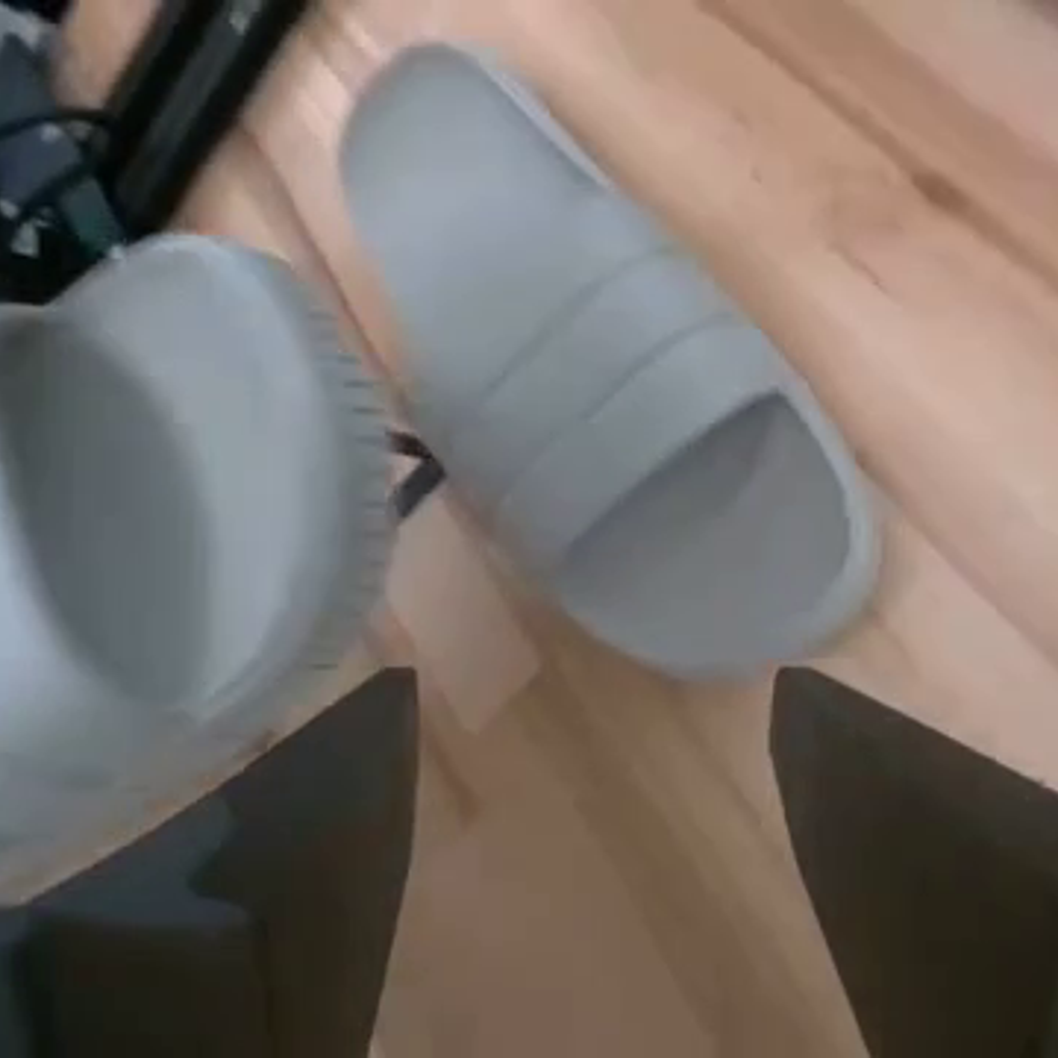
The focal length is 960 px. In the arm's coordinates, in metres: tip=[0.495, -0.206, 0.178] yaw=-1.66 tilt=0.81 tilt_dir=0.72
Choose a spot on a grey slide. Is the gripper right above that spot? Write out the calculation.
Grey slide: at (621, 421)
Spot straight below the gripper: (968, 691)
Error right in the picture ≈ -0.070 m
Error up in the picture ≈ 0.072 m
Picture right, in the arm's axes = (cos(yaw), sin(yaw)) = (cos(-1.66), sin(-1.66)) = (-0.089, -0.996)
Picture up, in the arm's axes = (-sin(yaw), cos(yaw)) = (0.996, -0.089)
Move = error right * picture right + error up * picture up = -0.070 * (-0.089, -0.996) + 0.072 * (0.996, -0.089) = (0.078, 0.063) m
Goal = tip + move = (0.495, -0.206) + (0.078, 0.063) = (0.573, -0.143) m
Length of the move = sqrt(0.078^2 + 0.063^2) = 0.100 m
Lined up (within 0.02 m)? 0.100 >= 0.02, so no
